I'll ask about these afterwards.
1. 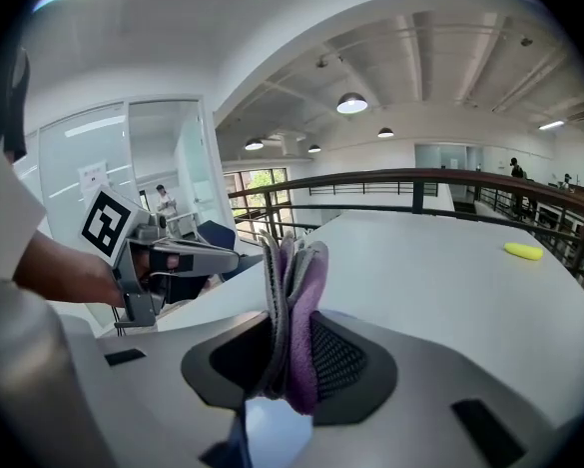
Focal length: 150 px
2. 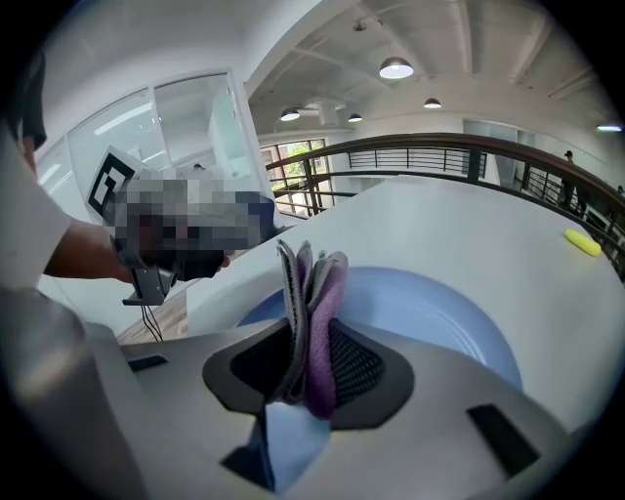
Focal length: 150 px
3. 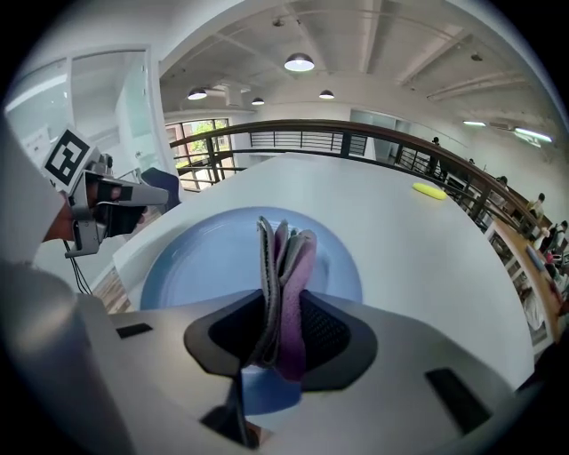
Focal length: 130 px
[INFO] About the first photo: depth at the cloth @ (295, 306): 0.10 metres.
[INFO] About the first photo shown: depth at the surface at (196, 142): 1.68 metres.
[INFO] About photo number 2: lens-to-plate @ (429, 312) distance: 0.11 metres.
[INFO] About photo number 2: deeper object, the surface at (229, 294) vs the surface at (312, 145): The surface at (312, 145).
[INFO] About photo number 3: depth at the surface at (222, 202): 0.32 metres.
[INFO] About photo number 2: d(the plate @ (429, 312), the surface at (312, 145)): 7.67 metres.
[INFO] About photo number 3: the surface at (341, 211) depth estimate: 0.28 metres.
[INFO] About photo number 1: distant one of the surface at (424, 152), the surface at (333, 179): The surface at (424, 152).
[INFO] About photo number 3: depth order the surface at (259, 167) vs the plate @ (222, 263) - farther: The surface at (259, 167).
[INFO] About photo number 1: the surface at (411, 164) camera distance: 4.57 metres.
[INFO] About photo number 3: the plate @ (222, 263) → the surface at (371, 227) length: 0.27 metres.
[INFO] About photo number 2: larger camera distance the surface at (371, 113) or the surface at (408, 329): The surface at (371, 113).
